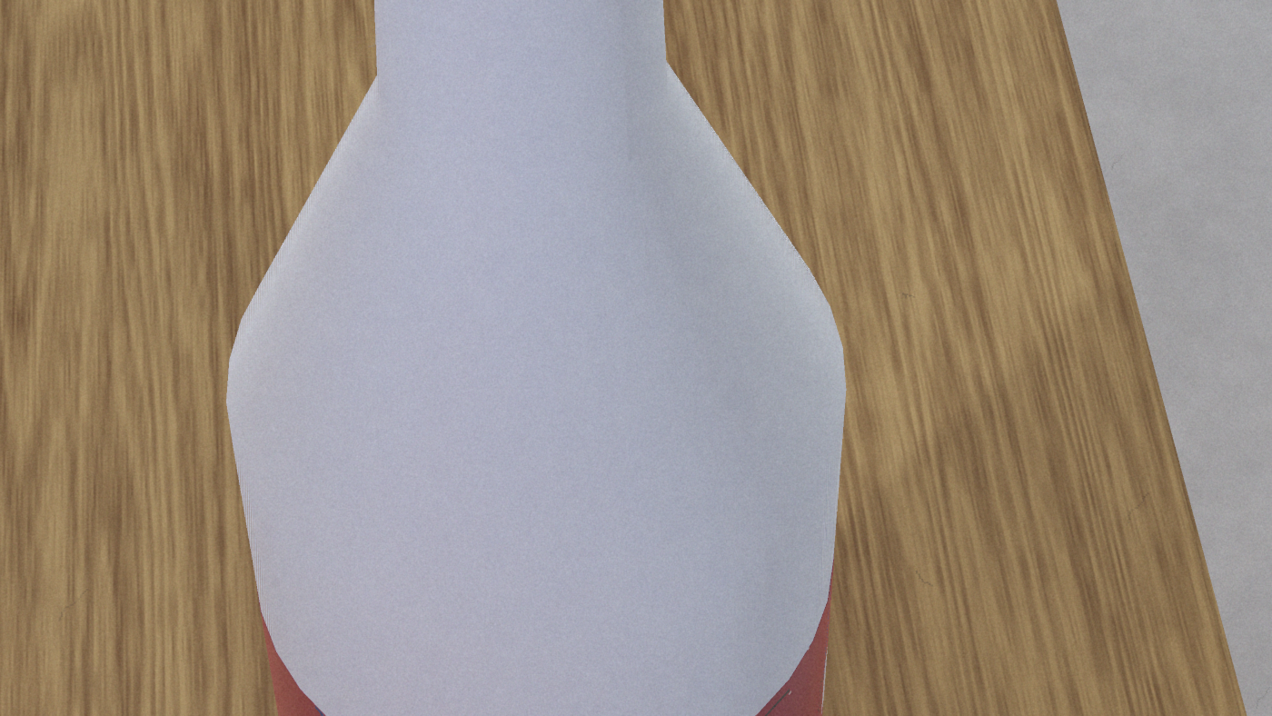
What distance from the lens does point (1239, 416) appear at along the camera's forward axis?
5.115ft

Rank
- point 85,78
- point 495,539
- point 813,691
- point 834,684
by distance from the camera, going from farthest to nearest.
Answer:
point 85,78 → point 834,684 → point 813,691 → point 495,539

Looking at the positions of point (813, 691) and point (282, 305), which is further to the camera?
point (813, 691)

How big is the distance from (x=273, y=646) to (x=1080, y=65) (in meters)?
1.338

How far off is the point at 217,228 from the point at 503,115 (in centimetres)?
32.8

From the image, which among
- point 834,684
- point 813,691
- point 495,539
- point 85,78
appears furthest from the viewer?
point 85,78

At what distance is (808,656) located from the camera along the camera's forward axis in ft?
1.355

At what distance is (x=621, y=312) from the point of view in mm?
354

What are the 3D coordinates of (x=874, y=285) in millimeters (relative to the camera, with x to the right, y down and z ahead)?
(48, -15, 645)

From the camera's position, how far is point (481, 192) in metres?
0.345

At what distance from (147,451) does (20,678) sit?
0.055 meters

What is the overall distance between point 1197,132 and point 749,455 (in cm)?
134.0

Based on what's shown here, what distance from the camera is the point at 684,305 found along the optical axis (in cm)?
35.9

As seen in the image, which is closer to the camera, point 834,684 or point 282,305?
point 282,305

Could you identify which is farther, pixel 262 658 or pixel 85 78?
pixel 85 78

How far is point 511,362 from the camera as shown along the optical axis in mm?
354

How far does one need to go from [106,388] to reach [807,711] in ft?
0.800

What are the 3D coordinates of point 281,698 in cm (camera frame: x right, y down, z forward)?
(-4.7, 4.5, 42.3)

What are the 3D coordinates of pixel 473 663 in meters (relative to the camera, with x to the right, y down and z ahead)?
(-0.019, 0.036, 0.377)

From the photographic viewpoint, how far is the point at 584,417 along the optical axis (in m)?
0.358

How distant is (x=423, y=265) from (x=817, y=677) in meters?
0.102

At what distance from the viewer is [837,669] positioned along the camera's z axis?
588 millimetres

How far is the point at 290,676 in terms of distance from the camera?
41.0 centimetres
